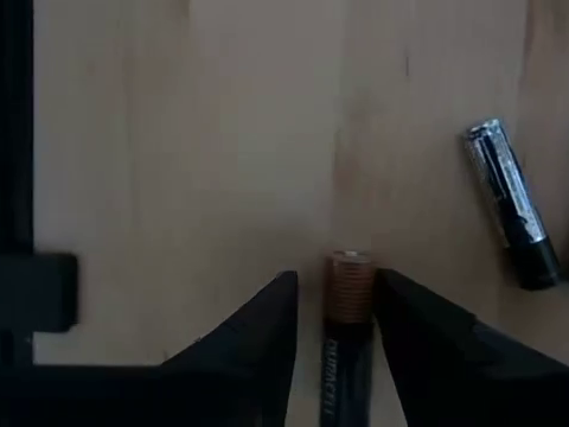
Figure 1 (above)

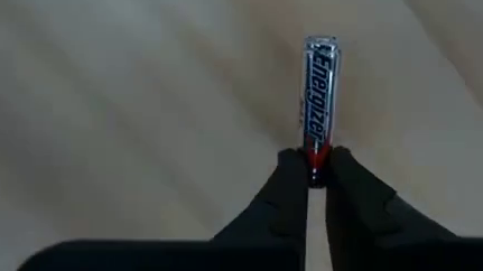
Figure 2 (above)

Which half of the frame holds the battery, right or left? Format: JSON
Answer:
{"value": "right"}
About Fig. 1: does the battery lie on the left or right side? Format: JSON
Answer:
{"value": "right"}
